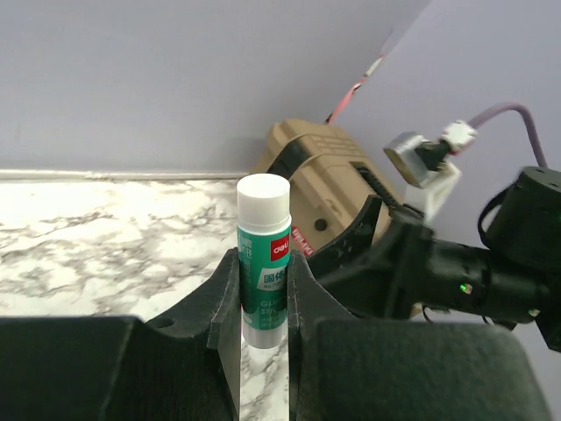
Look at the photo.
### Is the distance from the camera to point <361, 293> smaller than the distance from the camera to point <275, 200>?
no

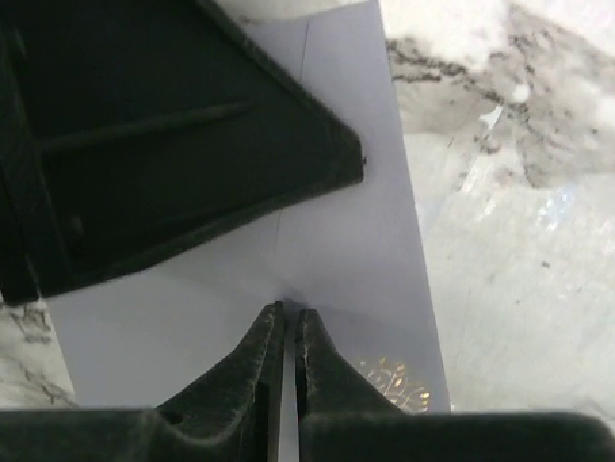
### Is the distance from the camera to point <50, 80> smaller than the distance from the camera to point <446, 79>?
yes

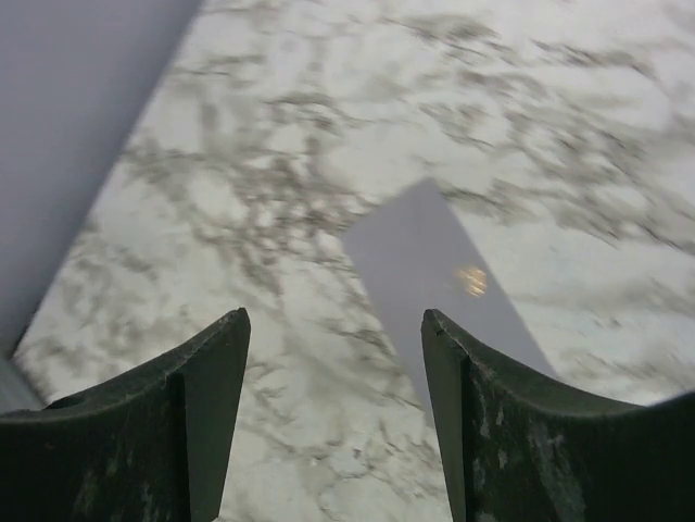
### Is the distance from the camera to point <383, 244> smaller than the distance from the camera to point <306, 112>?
yes

